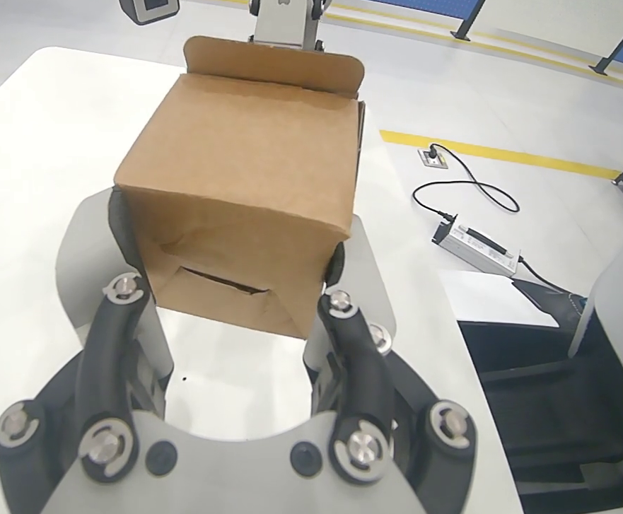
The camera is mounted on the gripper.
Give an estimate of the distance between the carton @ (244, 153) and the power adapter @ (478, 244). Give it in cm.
135

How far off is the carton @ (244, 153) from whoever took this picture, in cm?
11

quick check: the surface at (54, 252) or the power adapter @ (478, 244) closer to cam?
surface at (54, 252)

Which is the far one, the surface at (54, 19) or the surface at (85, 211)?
surface at (54, 19)

